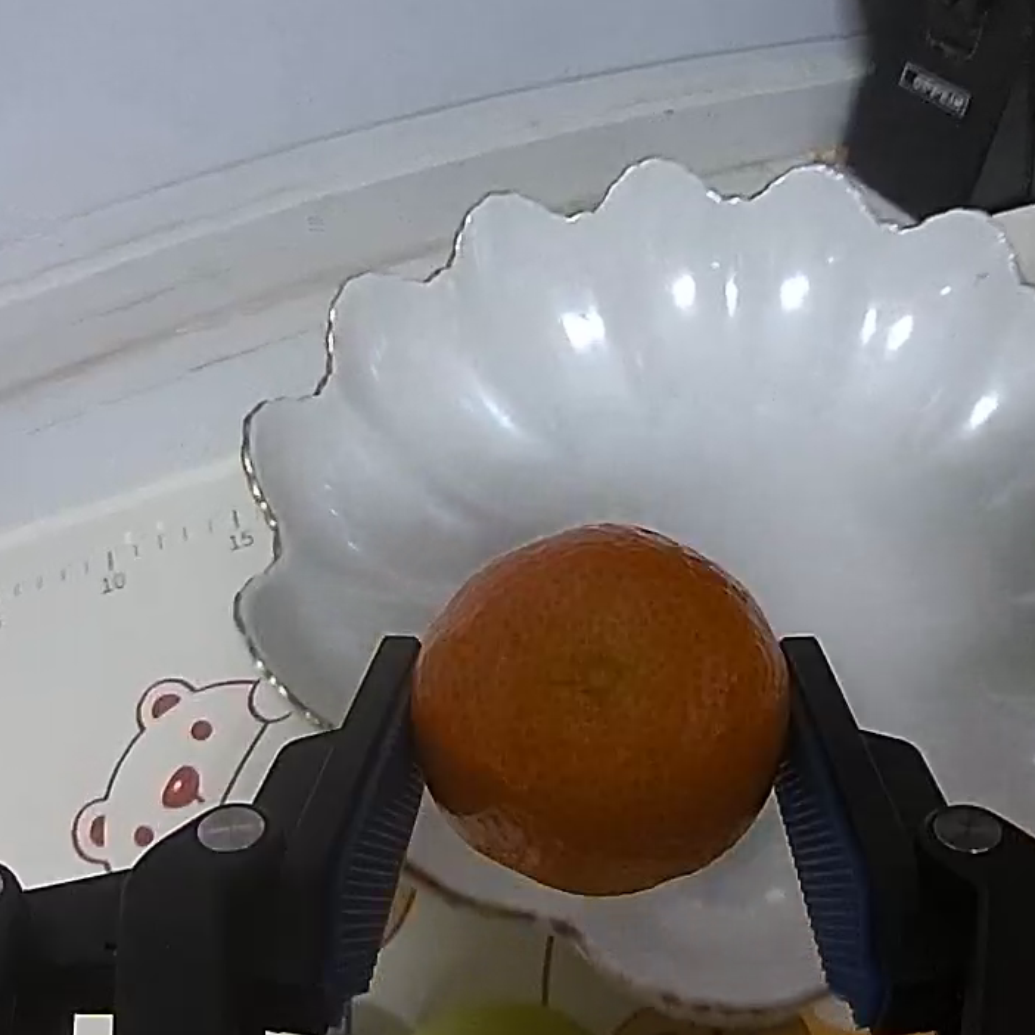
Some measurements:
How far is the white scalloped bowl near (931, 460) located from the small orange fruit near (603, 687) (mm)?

246 millimetres.

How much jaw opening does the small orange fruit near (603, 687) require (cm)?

4.2 centimetres.

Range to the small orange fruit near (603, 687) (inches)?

3.6 inches.

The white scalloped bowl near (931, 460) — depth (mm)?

307 millimetres.

